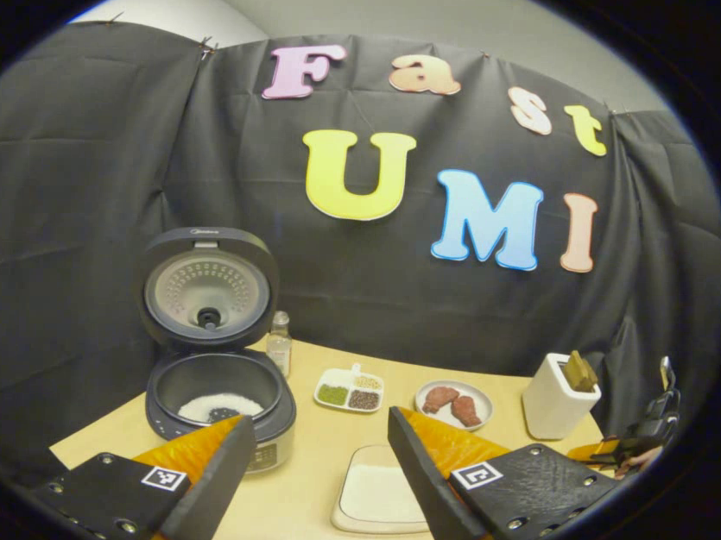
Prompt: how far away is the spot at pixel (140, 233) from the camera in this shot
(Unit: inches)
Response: 28.3 inches

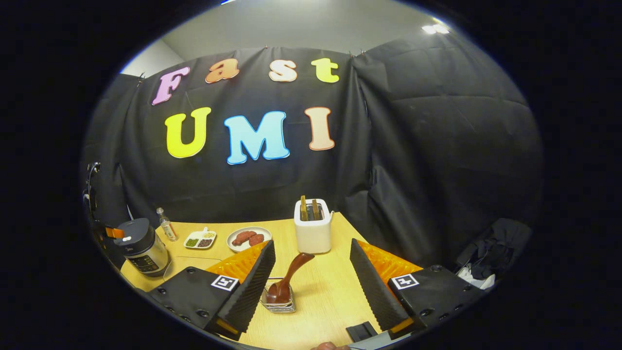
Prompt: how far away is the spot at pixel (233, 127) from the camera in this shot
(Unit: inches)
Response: 30.8 inches

